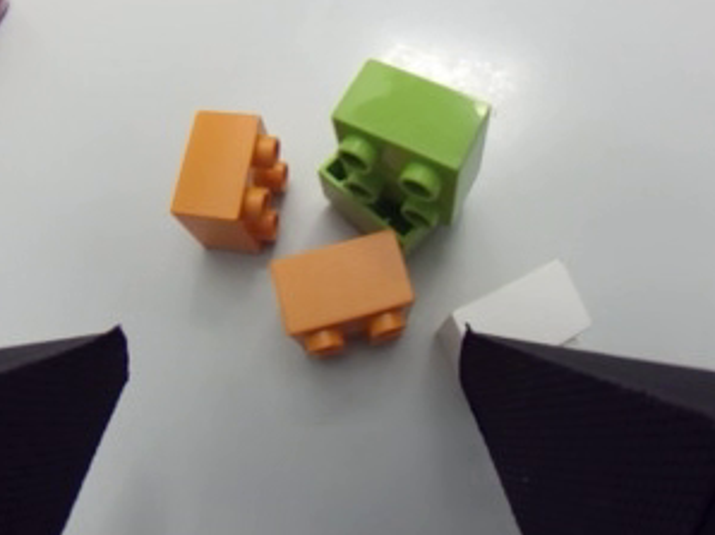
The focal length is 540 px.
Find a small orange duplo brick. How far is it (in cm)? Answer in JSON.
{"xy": [344, 281], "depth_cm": 12.9}
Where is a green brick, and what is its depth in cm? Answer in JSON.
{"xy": [413, 123], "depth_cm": 11.5}
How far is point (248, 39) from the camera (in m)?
0.20
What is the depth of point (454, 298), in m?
0.15
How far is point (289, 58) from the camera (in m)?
0.19
